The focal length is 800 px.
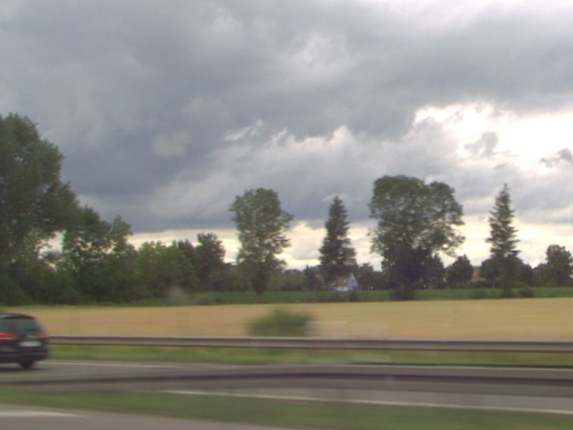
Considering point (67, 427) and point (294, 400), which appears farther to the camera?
point (294, 400)

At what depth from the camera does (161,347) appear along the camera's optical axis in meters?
27.9

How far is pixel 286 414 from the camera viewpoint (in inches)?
414

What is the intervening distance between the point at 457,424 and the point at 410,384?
2.58 feet

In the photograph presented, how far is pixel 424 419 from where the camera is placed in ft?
32.0

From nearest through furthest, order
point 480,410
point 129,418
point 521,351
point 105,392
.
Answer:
point 480,410
point 129,418
point 105,392
point 521,351

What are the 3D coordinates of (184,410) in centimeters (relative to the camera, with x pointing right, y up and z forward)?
(-144, -265, 1130)

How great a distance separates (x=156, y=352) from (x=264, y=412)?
17426 millimetres

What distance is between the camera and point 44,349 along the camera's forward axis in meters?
20.5

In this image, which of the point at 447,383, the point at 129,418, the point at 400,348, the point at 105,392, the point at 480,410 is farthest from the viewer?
the point at 400,348

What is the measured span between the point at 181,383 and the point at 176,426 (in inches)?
62.6

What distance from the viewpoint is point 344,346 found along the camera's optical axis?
21228 mm

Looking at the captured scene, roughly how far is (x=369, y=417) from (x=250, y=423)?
1.58m

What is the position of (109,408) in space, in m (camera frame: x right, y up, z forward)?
(-2.65, -2.80, 12.11)

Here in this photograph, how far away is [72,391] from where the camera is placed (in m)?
13.4

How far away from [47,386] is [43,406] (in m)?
1.13

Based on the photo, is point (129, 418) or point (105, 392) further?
point (105, 392)

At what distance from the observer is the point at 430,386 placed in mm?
9481

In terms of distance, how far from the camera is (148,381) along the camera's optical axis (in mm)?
12412

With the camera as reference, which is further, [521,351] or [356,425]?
[521,351]

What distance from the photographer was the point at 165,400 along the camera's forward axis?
1202cm

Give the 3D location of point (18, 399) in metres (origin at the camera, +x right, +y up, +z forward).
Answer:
(-4.38, -2.93, 13.39)

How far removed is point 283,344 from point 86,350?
23.1 ft
